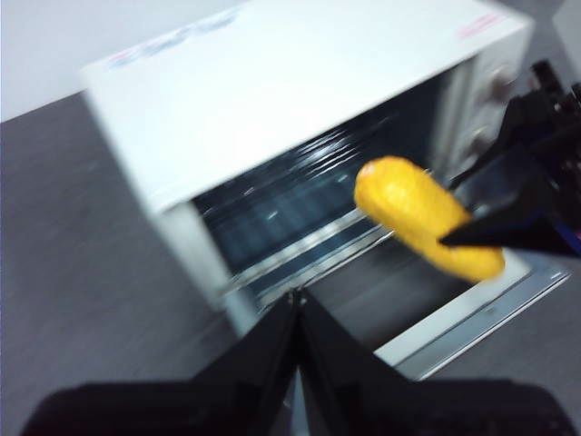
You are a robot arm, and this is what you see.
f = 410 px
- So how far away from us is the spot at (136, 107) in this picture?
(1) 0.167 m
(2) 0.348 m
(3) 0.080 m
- 2
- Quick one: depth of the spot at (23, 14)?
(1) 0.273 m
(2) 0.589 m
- 2
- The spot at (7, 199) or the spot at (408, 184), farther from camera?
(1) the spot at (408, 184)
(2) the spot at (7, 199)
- 2
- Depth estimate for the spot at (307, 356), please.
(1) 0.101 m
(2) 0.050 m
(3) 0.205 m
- 1
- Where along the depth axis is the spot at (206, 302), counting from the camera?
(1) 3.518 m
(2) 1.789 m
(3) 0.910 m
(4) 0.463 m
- 4
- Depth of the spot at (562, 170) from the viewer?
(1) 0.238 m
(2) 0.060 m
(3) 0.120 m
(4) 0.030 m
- 1
